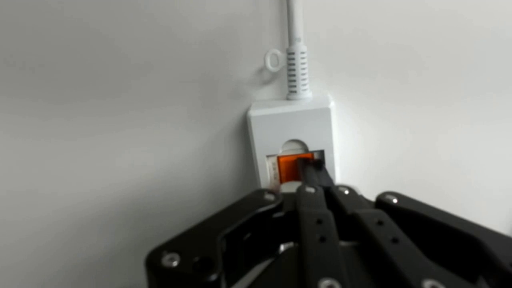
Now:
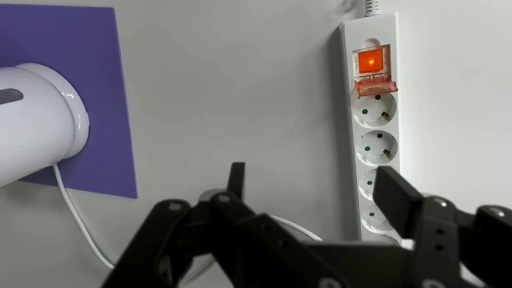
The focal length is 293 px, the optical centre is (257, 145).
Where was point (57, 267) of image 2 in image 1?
out of view
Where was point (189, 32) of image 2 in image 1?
out of view
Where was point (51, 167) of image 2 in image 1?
out of view
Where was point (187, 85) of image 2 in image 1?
out of view
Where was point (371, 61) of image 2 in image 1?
moved
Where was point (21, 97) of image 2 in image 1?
out of view
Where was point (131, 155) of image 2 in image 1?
out of view
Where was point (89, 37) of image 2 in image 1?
out of view
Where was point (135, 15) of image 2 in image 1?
out of view
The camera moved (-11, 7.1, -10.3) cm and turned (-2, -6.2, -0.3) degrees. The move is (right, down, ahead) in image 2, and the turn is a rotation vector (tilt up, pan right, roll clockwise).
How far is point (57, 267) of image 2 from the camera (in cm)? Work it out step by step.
Same point in image 1: out of view, so can't triangulate
Depth by eye ~ 53.7 cm
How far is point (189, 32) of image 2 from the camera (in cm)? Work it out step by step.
Same point in image 1: out of view, so can't triangulate
Depth by eye ~ 33.6 cm
